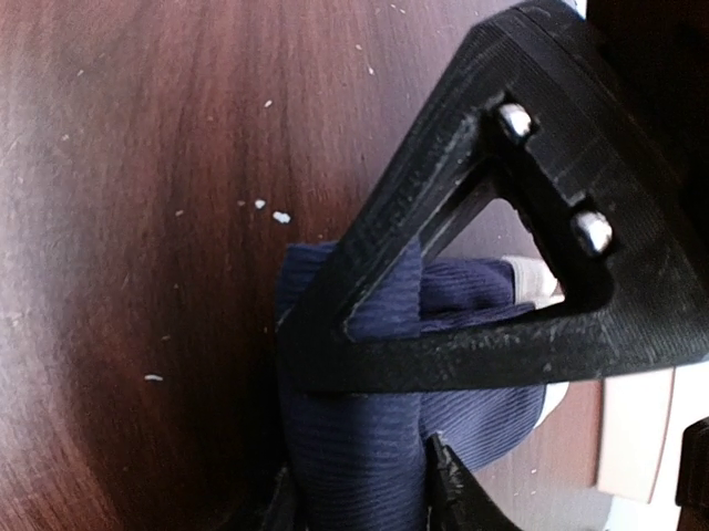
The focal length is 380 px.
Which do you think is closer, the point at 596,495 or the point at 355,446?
the point at 355,446

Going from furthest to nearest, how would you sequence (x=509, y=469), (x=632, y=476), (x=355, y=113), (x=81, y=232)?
(x=632, y=476) → (x=509, y=469) → (x=355, y=113) → (x=81, y=232)

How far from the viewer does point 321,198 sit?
4.15 inches

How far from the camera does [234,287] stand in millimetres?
87

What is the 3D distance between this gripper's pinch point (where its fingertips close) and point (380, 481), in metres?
0.024

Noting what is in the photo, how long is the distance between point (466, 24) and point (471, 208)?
0.153 metres

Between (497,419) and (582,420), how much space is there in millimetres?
223

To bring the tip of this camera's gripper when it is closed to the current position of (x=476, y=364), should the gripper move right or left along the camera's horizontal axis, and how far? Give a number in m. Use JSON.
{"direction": "right", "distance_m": 0.016}

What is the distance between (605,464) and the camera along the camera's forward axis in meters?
0.336

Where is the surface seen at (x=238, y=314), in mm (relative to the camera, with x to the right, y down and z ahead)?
(-29, 13, 88)

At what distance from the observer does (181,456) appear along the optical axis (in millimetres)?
74

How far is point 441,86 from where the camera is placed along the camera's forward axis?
5.9 cm

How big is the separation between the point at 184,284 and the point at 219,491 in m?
0.054

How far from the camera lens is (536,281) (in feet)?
0.563

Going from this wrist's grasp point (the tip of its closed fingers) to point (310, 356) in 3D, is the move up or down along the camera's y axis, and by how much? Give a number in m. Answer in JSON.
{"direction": "up", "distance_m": 0.036}

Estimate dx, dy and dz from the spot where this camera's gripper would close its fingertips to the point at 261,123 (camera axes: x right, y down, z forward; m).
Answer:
(-0.028, -0.092, 0.001)

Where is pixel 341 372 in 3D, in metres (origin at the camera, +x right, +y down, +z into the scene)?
(-0.003, 0.021, 0.069)

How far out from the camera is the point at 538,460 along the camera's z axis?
0.212 meters

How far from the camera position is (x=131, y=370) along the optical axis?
6.9cm

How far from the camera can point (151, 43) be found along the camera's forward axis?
0.072m

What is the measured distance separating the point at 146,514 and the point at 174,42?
0.117 meters

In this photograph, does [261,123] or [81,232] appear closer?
[81,232]

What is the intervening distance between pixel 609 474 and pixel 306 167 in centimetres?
48.2

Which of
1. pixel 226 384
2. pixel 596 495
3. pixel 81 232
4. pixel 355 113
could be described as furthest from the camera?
pixel 596 495

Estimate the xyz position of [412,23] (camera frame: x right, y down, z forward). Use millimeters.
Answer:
(23, -105, 140)

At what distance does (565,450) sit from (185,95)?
0.338 meters
